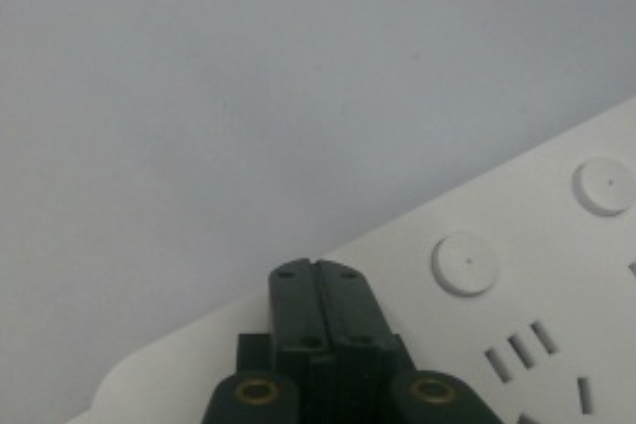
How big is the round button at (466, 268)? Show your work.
Real span ~ 1.4 cm
Opposite edges: (451, 238), (479, 294)
Span in pixels = sqrt((479 - 451)**2 + (294 - 238)**2) = 63 px
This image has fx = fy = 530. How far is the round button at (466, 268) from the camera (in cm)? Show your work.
Distance = focal length * real span / span in pixels = 530 * 1.4 / 63 = 11.8 cm
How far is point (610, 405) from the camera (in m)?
0.110
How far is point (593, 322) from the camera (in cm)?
11.5
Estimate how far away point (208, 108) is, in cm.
15.9
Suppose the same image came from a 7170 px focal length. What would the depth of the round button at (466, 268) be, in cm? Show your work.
Distance = focal length * real span / span in pixels = 7170 * 1.4 / 63 = 159.3 cm
